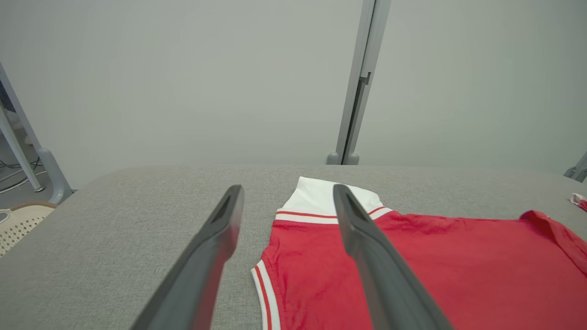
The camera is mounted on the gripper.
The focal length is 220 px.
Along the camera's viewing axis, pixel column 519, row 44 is 627 millimeters out.
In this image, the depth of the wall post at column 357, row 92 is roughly 704 millimeters.
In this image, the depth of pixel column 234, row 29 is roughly 574 millimeters.
